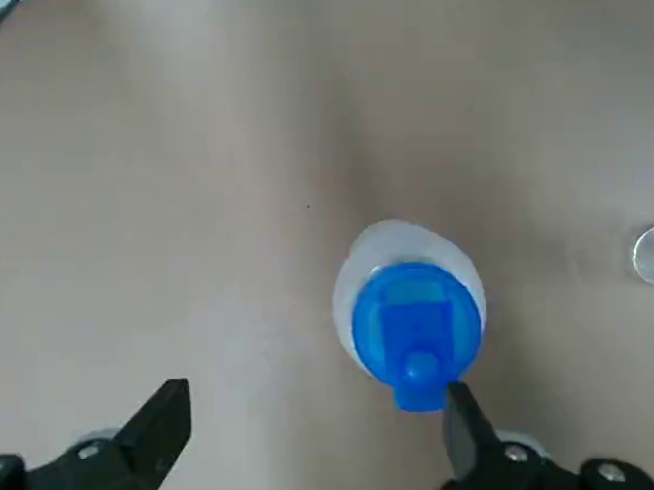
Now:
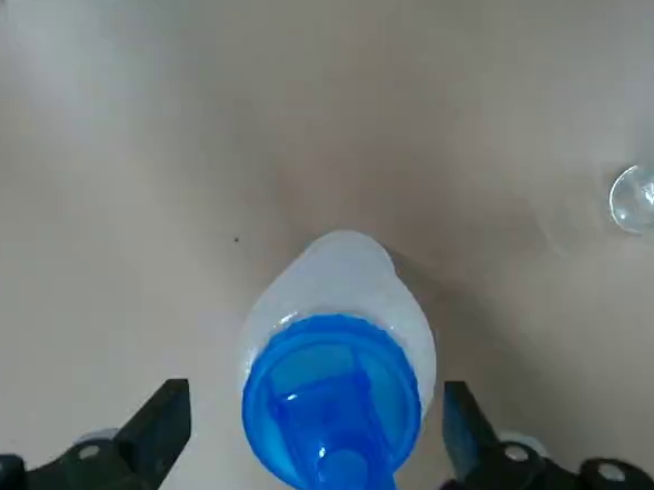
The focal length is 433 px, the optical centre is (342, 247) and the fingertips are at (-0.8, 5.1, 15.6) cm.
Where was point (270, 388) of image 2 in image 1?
[383, 298]
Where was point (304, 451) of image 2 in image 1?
[395, 350]
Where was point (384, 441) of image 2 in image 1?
[453, 352]
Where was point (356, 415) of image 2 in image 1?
[437, 330]
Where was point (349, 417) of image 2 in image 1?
[432, 330]
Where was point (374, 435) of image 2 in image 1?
[447, 346]
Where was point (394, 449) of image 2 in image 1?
[459, 359]
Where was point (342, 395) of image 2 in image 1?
[429, 318]
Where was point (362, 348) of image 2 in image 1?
[449, 287]
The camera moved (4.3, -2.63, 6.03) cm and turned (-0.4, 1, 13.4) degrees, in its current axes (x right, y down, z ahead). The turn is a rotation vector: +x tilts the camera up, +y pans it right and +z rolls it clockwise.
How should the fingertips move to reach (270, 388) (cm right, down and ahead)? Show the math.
Match in image 1: (383, 298)
Lens distortion: small
With the camera's turn undone = (383, 298) rotated by (0.4, -1, -13.4) degrees = (386, 285)
Parallax in x = 386 - 270 = 116 px
Pixels from centre = 386 - 342 = 44 px
Depth = (focal length × move right - pixels from centre × move ahead) / parallax = (433 × 4.3 - 44 × 6.03) / 116 = (1861.9 - 265.32) / 116 = 1596.58 / 116 = 13.8 cm
Right of the camera = (x - centre x) × depth / focal length = (270 - 342) × 13.8 / 433 = -2.3 cm
Down from the camera = (y - centre y) × depth / focal length = (388 - 247) × 13.8 / 433 = 4.5 cm
From the fingertips = (right, down, depth) - fingertips = (-2.3, 4.5, 13.8) - (-0.8, 5.1, 15.6) = (-1.5, -0.6, -1.8) cm
Would the fingertips close on that exact spot? yes
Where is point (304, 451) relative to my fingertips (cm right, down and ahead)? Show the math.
Match in image 1: (395, 350)
Lens distortion: small
With the camera's turn undone = (395, 350) rotated by (0.4, -1, -13.4) degrees = (409, 332)
Parallax in y = 332 - 451 = -119 px
Pixels from centre = 332 - 247 = 85 px
Depth = (focal length × move down - pixels from centre × move ahead) / parallax = (433 × (-2.63) - 85 × 6.03) / (-119) = (-1138.79 - 512.55) / (-119) = -1651.34 / (-119) = 13.9 cm
Right of the camera = (x - centre x) × depth / focal length = (304 - 342) × 13.9 / 433 = -1.2 cm
Down from the camera = (y - centre y) × depth / focal length = (451 - 247) × 13.9 / 433 = 6.5 cm
From the fingertips = (right, down, depth) - fingertips = (-1.2, 6.5, 13.9) - (-0.8, 5.1, 15.6) = (-0.4, 1.4, -1.7) cm
Would the fingertips close on that exact spot? maybe
